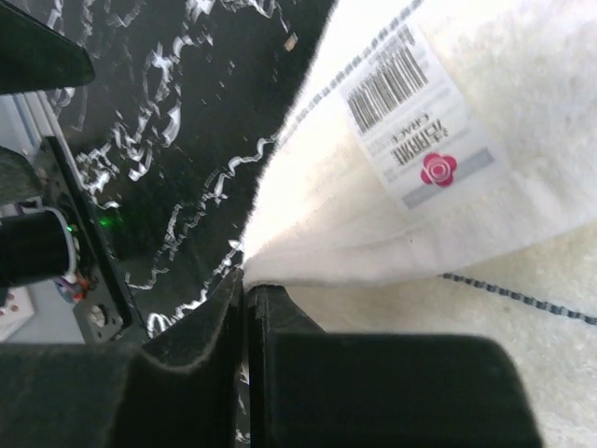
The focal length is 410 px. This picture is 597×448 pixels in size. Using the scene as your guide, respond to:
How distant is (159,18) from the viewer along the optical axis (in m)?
0.237

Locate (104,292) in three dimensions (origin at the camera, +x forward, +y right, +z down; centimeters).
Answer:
(34.1, -16.9, 6.0)

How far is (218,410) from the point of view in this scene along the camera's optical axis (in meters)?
0.071

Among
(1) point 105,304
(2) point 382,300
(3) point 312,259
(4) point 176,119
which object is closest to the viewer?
(3) point 312,259

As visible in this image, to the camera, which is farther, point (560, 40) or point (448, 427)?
point (560, 40)

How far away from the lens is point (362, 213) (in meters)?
0.123

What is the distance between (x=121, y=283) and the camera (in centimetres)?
33.0

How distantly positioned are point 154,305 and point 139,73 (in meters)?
0.166

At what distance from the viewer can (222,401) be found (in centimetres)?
7.8

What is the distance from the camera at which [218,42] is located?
0.690 ft

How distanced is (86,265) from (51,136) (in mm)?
128

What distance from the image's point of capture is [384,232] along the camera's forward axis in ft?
0.399

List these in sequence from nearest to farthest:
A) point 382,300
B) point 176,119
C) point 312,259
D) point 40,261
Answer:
1. point 312,259
2. point 382,300
3. point 176,119
4. point 40,261

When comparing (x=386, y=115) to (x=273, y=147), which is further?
(x=273, y=147)

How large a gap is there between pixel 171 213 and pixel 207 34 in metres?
0.113

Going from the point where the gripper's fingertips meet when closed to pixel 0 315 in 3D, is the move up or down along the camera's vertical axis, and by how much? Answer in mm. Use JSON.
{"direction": "down", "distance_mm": 93}

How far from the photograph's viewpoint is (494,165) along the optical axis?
106 millimetres

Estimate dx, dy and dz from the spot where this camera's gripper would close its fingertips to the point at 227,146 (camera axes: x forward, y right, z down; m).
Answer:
(0.072, -0.021, -0.061)

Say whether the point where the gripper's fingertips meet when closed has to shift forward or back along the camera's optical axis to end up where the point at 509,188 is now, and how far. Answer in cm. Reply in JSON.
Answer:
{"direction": "back", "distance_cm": 4.2}

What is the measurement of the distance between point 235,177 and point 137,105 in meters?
0.104

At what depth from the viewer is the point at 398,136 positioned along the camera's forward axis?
0.369ft

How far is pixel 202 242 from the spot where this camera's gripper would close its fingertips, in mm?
108

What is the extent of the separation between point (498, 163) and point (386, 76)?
0.037 m

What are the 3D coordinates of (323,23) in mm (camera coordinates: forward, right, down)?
(171, 10, -84)

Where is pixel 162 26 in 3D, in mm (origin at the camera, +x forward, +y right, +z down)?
(236, -81, -118)

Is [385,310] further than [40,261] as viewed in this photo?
No

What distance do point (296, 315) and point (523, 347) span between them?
0.254ft
